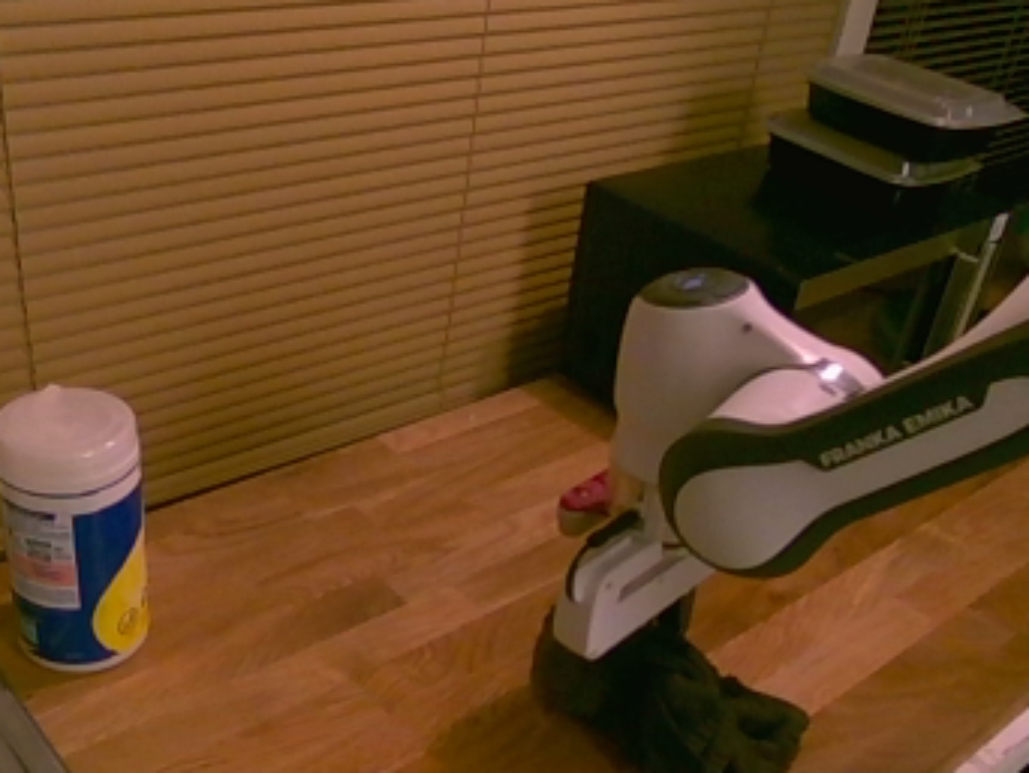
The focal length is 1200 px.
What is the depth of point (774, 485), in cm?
65.9
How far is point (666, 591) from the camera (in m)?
0.88
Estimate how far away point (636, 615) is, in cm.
86.3
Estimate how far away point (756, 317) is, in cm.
74.3
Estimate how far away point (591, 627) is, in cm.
83.5
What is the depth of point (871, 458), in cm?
62.6
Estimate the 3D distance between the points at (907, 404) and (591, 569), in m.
0.27
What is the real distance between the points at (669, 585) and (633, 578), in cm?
4.8
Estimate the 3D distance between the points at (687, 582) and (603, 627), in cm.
9.6
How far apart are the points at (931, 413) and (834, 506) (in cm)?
7.5
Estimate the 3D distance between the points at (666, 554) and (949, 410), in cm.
29.2
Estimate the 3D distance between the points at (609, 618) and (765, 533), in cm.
18.8
